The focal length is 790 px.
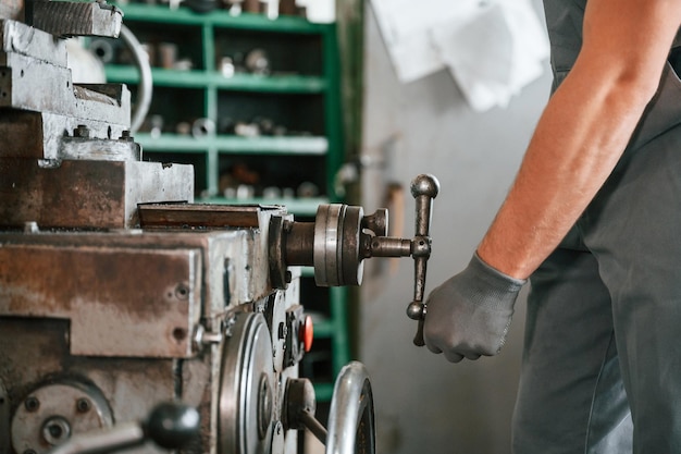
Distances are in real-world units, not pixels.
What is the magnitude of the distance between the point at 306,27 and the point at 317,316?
1.22 metres

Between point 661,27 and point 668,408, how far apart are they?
51 centimetres

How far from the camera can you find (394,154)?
9.54 feet

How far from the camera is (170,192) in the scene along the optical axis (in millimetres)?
1273

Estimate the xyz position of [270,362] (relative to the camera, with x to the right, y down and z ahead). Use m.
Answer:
(-0.10, 0.19, 1.14)

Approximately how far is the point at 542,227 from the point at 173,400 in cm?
54

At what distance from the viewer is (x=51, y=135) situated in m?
1.08

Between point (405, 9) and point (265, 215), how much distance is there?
77.2 inches

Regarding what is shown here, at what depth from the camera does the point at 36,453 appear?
935mm

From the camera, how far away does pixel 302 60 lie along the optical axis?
3738 millimetres

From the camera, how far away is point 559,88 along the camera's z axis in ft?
3.53

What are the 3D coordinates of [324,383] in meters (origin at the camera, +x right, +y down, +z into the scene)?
(-0.07, 0.66, 3.37)

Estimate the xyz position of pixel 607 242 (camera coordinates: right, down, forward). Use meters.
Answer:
(0.39, 0.02, 1.16)

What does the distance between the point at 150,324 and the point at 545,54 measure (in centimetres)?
231

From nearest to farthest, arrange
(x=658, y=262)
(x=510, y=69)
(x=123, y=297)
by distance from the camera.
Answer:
(x=123, y=297)
(x=658, y=262)
(x=510, y=69)

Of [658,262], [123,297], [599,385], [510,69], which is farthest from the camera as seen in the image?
[510,69]

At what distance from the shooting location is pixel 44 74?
3.59 feet

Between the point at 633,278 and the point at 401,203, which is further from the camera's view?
the point at 401,203

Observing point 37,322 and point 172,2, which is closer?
point 37,322

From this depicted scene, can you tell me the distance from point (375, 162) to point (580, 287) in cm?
164

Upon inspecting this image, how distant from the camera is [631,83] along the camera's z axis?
1013 millimetres

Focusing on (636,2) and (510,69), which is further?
(510,69)

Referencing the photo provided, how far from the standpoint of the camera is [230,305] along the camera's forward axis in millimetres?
1005
